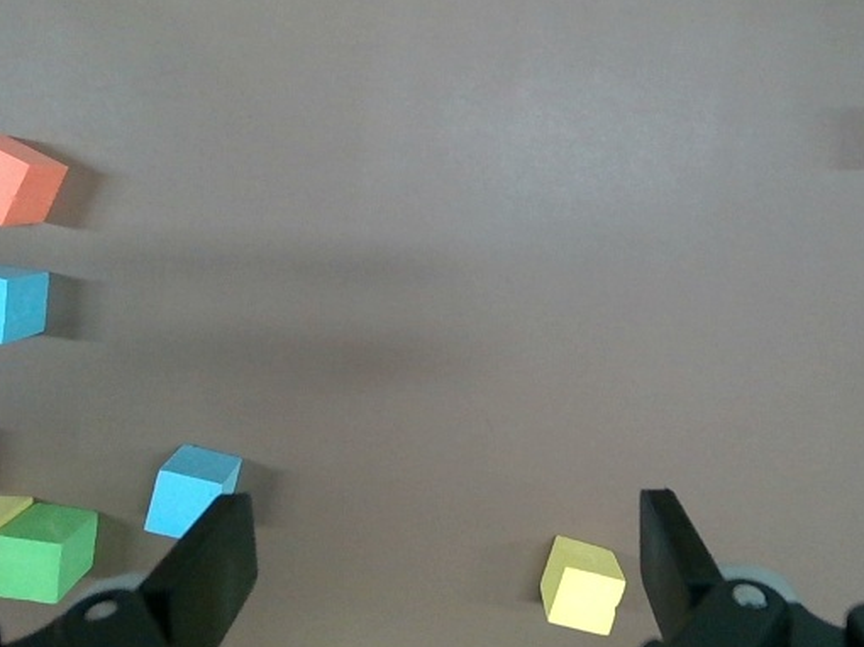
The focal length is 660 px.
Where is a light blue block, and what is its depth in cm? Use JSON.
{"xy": [200, 473], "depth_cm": 60.5}
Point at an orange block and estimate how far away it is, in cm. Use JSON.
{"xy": [0, 180], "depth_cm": 55.2}
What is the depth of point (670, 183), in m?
0.641
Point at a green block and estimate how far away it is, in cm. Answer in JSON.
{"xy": [41, 552], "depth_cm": 59.0}
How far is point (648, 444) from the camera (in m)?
0.671
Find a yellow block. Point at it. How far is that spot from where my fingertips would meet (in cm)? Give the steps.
Where the fingertips would meet: at (448, 502), depth: about 16.4 cm
Yellow block: at (583, 581), depth: about 62.3 cm
Ahead = object depth - fingertip depth = 62.3 - 16.4 = 45.9 cm
Right of the fingertips: about 9.8 cm
Down from the fingertips: about 24.4 cm
Straight-line distance = sqrt(ahead^2 + right^2 + down^2) = sqrt(45.9^2 + 9.8^2 + 24.4^2) = 52.9 cm
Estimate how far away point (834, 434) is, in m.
0.680
